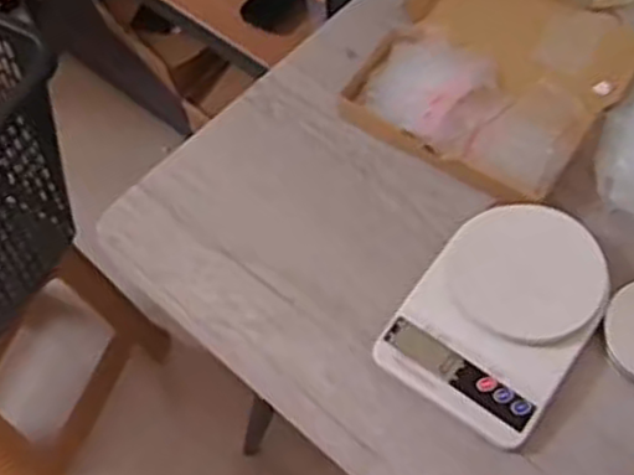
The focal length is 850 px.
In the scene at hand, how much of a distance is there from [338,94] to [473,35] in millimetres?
145

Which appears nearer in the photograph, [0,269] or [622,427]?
[622,427]

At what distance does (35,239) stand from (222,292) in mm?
358

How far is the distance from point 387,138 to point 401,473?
0.29m

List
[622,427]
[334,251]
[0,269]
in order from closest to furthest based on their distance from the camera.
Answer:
[622,427] < [334,251] < [0,269]

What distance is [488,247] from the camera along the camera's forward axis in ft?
2.17

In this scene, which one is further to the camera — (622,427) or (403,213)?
(403,213)

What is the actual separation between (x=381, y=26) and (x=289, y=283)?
0.935ft

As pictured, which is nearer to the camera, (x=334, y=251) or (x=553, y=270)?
(x=553, y=270)

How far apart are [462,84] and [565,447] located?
32.7 cm

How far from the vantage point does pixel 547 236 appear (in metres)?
0.66

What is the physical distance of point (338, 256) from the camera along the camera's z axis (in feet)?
2.32

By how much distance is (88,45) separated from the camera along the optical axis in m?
1.75

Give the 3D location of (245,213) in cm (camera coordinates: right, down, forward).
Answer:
(-6.1, -2.1, 73.8)

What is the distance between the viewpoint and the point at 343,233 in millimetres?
718

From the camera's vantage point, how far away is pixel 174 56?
63.40 inches

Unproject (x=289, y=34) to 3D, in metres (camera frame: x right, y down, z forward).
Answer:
(-0.039, -0.298, 1.235)

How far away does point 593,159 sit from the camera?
2.379 ft

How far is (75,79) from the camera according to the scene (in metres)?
1.79

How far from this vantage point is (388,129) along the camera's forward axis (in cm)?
73.9

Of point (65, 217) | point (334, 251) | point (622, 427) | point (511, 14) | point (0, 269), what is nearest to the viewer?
point (622, 427)

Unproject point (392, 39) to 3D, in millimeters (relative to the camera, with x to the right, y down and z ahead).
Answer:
(72, -188, 793)

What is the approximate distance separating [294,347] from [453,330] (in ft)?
0.41
